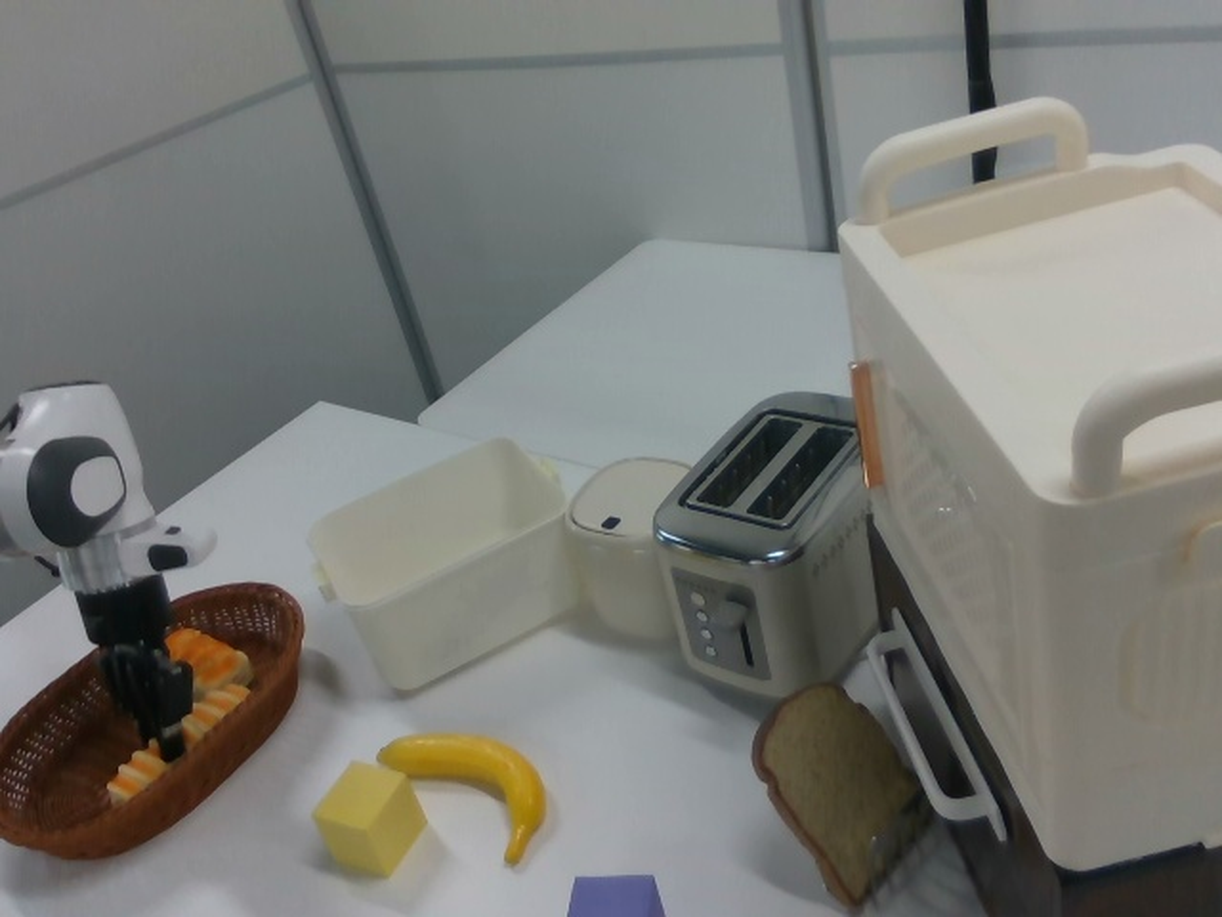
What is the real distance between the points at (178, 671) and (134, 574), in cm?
9.6
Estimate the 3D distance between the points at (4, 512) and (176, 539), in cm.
15.7
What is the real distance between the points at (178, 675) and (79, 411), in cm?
24.8
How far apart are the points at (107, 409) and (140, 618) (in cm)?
18.8
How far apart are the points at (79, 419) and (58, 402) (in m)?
0.022
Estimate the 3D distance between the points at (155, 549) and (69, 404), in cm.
14.4
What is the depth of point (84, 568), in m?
1.010
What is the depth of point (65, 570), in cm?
101.8
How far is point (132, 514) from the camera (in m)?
1.025
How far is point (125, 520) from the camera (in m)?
1.018
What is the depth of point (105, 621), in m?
1.028
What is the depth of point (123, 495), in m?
0.985
